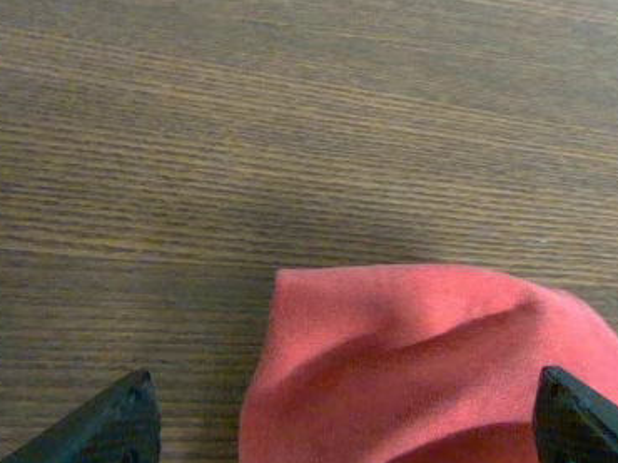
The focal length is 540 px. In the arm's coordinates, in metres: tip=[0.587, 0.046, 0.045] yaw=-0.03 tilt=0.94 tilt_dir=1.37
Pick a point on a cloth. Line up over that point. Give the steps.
Cloth: at (410, 348)
Going straight down, the gripper lands at: (302, 420)
Gap right in the image ~ 0.027 m
Gap up in the image ~ 0.018 m
Image right, in the arm's axes = (cos(yaw), sin(yaw)) = (cos(-0.03), sin(-0.03)) = (1.000, -0.030)
Image up, in the arm's axes = (-sin(yaw), cos(yaw)) = (0.030, 1.000)
Move = gap right * image right + gap up * image up = 0.027 * (1.000, -0.030) + 0.018 * (0.030, 1.000) = (0.028, 0.017) m
Target = tip + move = (0.587, 0.046) + (0.028, 0.017) = (0.615, 0.063) m
Distance to move = sqrt(0.028**2 + 0.017**2) = 0.033 m
Already lined up (within 0.02 m)? 0.033 >= 0.02, so no
